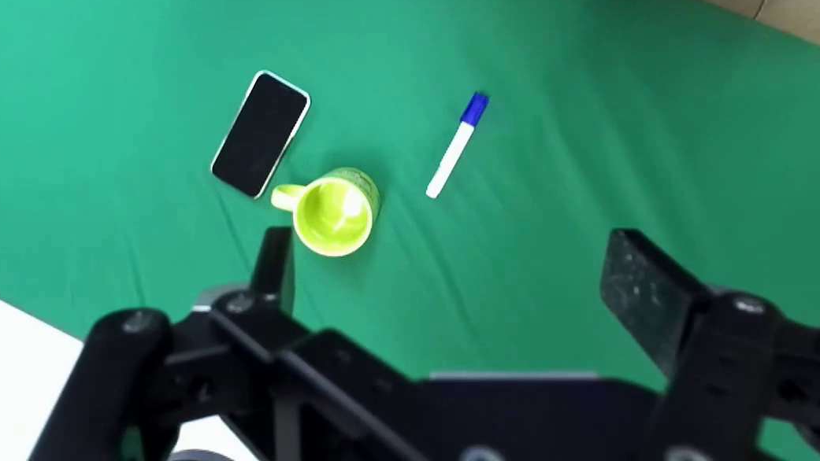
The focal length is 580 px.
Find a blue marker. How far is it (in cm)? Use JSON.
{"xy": [479, 101], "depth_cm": 65.7}
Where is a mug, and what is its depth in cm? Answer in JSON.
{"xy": [332, 206], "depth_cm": 70.7}
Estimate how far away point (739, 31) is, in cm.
60.9
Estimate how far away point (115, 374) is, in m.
0.093
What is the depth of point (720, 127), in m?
0.627
